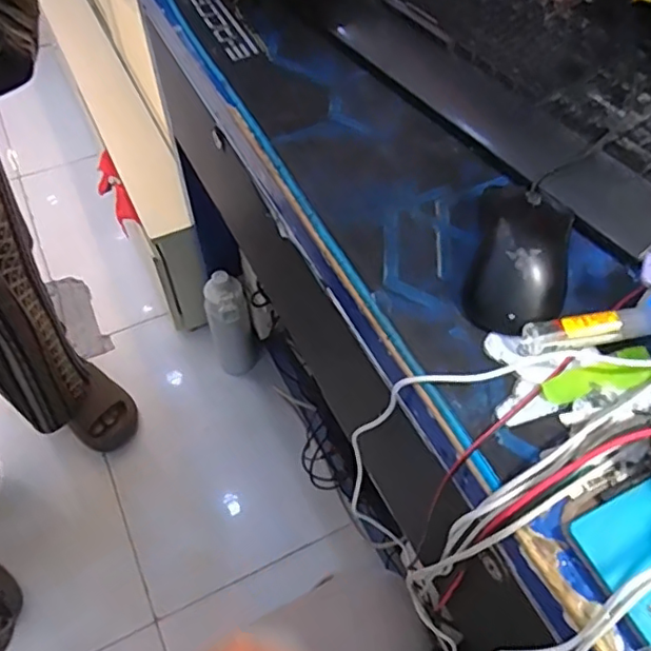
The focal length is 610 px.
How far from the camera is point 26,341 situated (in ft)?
3.07

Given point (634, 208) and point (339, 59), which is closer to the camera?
point (634, 208)

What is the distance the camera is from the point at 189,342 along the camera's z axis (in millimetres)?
1393

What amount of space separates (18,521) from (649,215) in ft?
4.04

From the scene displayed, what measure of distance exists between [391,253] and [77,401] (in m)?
0.94

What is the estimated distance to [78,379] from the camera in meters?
1.20

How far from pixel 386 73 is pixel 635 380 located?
1.155 ft

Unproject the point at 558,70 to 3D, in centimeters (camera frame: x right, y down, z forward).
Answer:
(20.2, -22.1, 52.8)

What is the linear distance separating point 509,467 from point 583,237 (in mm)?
186

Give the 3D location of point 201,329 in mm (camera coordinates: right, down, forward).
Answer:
(-283, 8, 1398)

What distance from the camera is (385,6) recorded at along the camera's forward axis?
1.957ft

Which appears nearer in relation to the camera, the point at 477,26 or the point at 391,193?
the point at 391,193

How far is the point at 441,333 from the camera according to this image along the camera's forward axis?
0.41m

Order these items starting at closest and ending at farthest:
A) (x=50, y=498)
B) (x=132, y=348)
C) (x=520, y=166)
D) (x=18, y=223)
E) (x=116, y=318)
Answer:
1. (x=520, y=166)
2. (x=18, y=223)
3. (x=50, y=498)
4. (x=132, y=348)
5. (x=116, y=318)

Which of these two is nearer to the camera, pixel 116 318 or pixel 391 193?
pixel 391 193

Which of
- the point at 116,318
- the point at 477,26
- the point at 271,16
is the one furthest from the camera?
the point at 116,318

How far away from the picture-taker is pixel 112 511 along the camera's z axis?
125.5cm

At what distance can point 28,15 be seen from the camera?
2.549 feet

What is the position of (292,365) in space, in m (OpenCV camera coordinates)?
(-0.061, 0.072, 1.120)

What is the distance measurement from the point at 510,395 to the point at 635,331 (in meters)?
0.09

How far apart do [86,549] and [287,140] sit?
1.04m

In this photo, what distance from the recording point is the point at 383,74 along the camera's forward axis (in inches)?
22.29

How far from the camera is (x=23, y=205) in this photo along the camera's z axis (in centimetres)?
162.9
